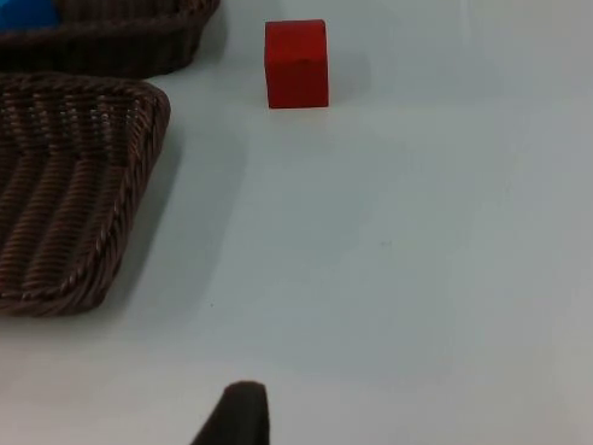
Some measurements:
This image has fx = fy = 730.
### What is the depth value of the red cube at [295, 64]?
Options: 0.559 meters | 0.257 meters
0.559 meters

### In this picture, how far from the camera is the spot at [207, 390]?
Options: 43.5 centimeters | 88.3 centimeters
43.5 centimeters

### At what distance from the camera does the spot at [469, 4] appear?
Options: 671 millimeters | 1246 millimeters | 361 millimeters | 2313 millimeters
671 millimeters

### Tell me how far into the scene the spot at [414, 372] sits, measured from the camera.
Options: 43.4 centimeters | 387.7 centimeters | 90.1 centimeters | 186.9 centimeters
43.4 centimeters

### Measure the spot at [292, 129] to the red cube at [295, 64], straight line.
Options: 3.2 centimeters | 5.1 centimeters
5.1 centimeters

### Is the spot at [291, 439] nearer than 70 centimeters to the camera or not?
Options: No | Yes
Yes

